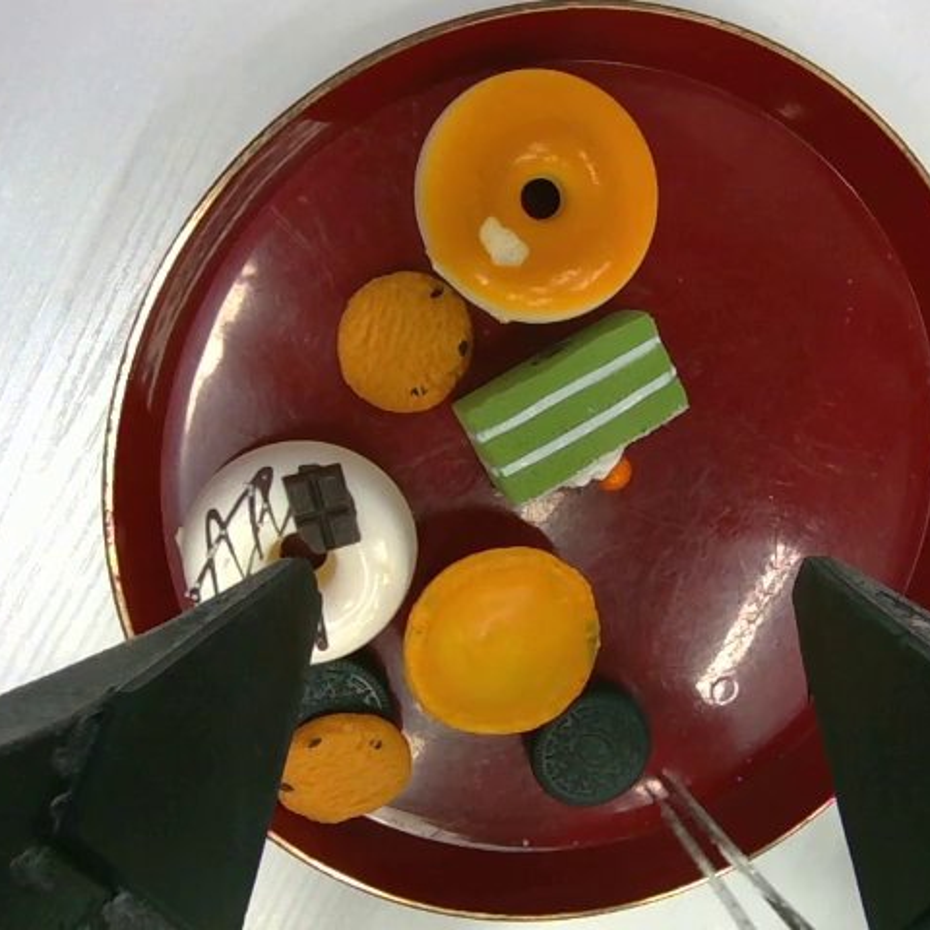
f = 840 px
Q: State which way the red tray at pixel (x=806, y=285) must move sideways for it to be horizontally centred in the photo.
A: Left.
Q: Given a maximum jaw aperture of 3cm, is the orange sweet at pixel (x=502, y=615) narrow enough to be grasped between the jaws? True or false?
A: False.
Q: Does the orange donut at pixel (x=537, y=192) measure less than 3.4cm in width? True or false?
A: False.
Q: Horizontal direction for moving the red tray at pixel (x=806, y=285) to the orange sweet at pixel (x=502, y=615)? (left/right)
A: Left.
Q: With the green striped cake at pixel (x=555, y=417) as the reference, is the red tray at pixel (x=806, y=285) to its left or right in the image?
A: Right.
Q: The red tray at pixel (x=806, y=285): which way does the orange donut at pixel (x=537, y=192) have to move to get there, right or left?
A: Right.
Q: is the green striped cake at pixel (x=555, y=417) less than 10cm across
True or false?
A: True.
